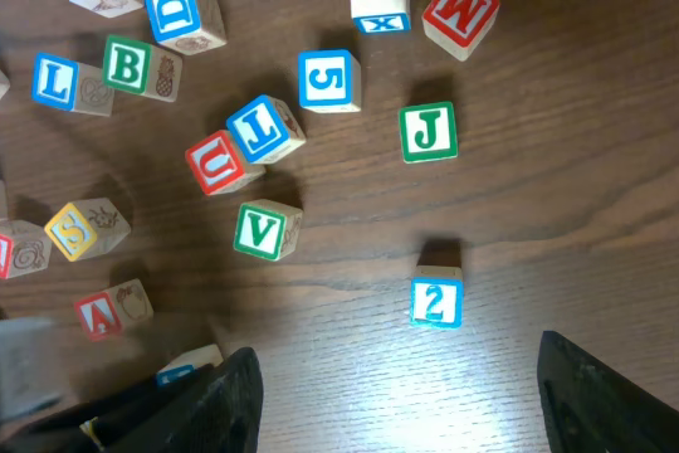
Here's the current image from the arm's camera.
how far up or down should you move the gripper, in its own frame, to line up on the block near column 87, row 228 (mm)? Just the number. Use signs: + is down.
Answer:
40
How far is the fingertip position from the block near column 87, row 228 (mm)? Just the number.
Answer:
259
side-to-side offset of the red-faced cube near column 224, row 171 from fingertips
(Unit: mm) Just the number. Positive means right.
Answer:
-98
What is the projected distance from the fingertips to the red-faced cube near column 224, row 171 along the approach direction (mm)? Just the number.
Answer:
162
